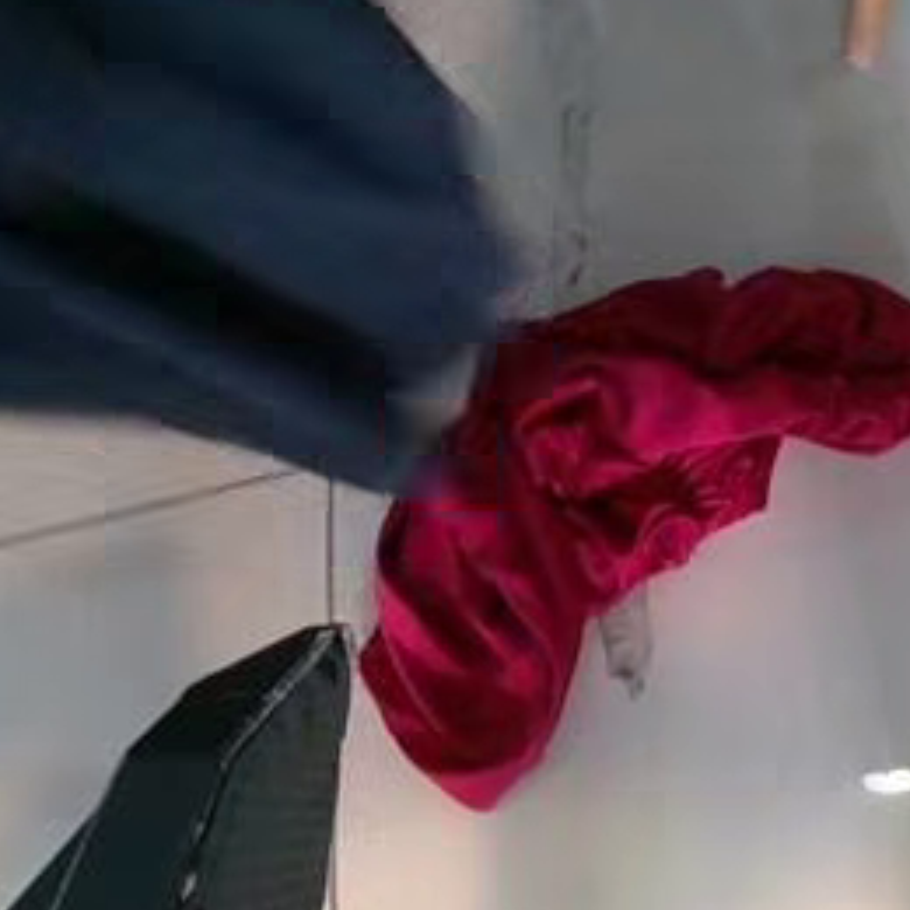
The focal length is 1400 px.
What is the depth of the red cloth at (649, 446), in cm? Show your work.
True size ≈ 38.0 cm
Endpoints: (368, 685), (851, 276)
Size in pixels = √((851 − 368)² + (685 − 276)²) = 633 px
Distance from the camera = focal length × true size / size in pixels = 1400 × 38.0 / 633 = 84.0 cm
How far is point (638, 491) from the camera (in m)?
0.794
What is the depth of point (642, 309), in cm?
83.6
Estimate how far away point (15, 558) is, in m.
1.003
